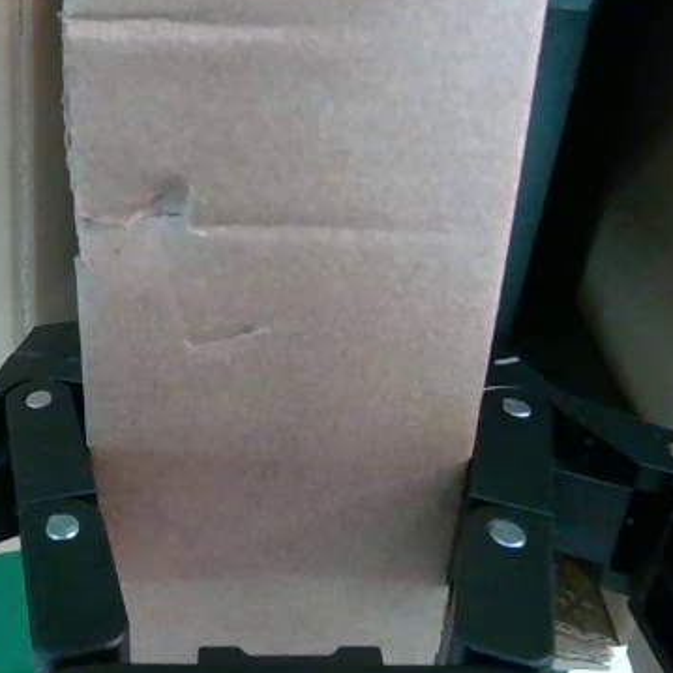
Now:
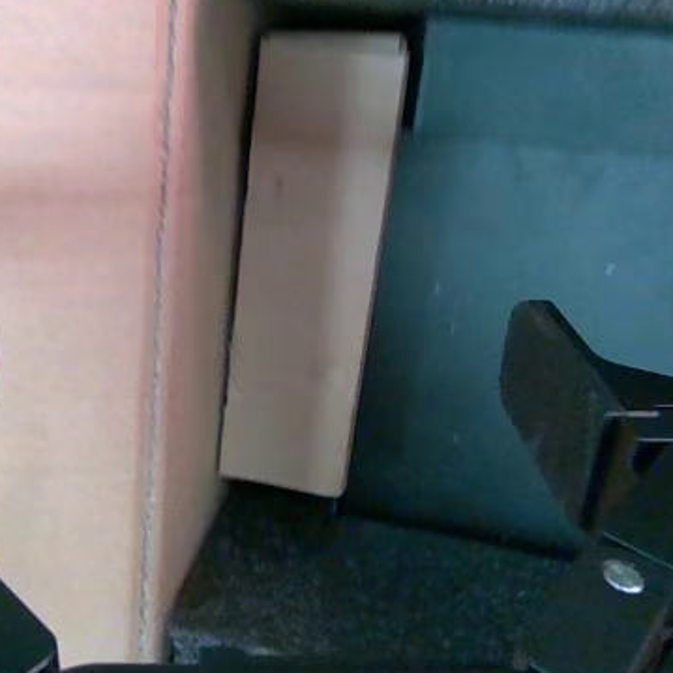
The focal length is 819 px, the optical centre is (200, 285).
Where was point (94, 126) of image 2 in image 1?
out of view
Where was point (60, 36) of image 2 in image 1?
out of view
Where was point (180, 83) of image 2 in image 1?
out of view
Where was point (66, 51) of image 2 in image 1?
out of view
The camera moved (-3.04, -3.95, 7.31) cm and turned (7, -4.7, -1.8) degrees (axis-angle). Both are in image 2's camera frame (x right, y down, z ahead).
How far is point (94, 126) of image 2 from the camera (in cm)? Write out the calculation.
Same point in image 1: out of view, so can't triangulate
Depth: about 24.8 cm
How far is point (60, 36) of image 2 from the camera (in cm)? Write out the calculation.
Same point in image 1: out of view, so can't triangulate
Depth: about 23.8 cm
